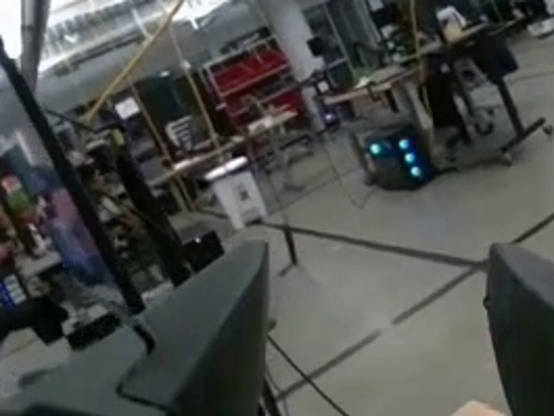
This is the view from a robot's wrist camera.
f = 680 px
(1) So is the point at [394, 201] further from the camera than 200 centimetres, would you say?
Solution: Yes.
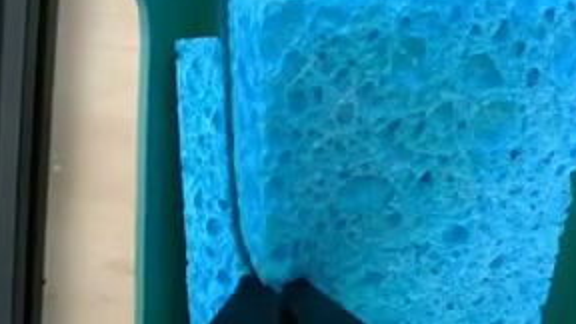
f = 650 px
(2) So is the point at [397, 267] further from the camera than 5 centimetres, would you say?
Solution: Yes.
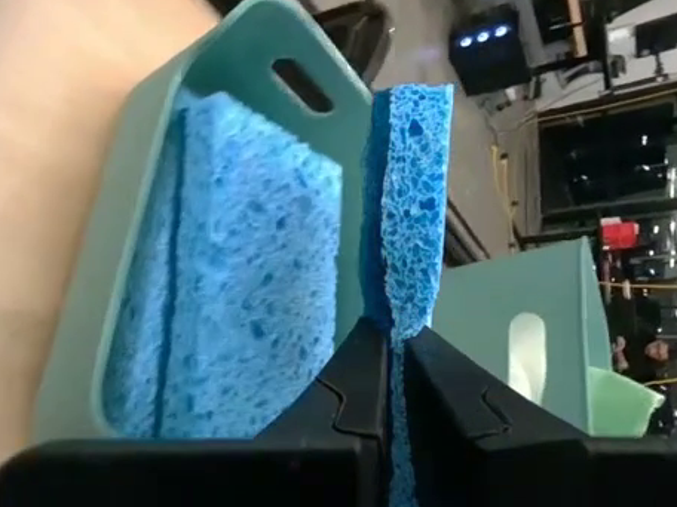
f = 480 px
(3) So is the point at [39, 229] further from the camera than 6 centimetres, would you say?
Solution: Yes.
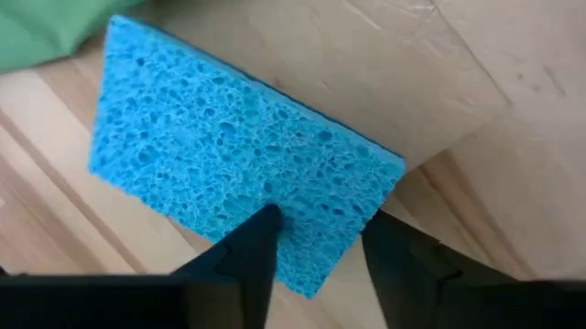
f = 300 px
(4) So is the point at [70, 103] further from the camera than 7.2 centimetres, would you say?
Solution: Yes.
